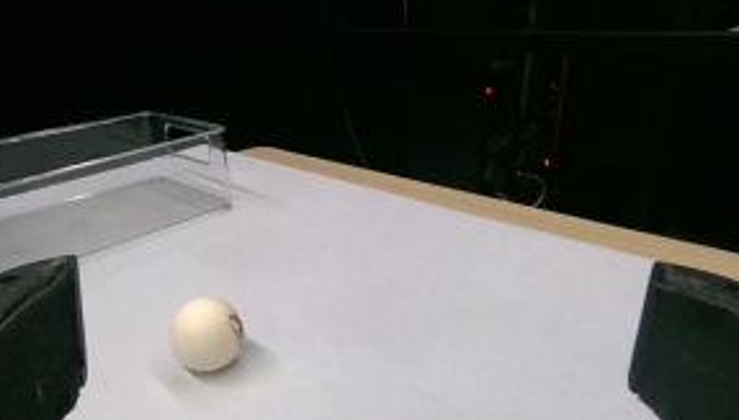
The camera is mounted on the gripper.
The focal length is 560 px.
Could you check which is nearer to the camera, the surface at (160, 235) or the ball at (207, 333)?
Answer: the ball at (207, 333)
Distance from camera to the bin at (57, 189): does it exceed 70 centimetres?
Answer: no
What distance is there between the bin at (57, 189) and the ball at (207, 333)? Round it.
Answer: approximately 21 centimetres
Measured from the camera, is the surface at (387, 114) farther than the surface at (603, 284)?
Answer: yes
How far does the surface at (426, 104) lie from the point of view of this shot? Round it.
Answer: approximately 140 centimetres
